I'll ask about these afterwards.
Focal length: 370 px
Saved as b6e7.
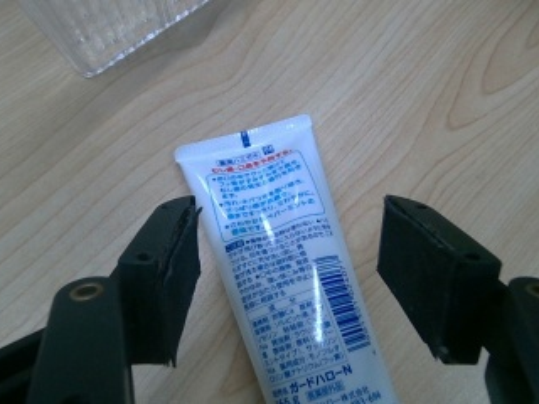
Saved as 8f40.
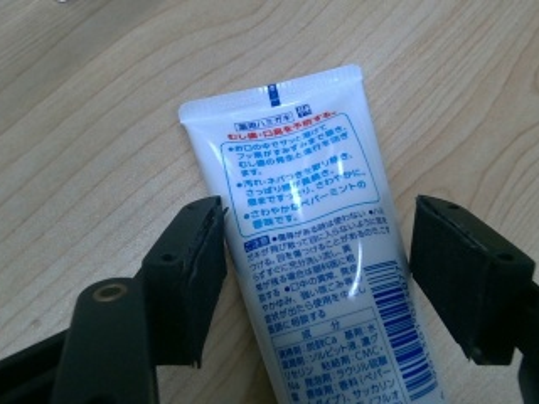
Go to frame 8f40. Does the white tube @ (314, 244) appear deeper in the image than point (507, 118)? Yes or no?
no

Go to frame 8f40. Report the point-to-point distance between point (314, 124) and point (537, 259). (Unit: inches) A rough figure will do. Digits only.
4

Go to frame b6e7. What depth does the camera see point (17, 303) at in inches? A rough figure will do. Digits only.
6

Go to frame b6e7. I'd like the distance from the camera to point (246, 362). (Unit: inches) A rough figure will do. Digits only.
6

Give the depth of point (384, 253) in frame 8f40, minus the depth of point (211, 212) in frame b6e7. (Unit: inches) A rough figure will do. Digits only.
-2

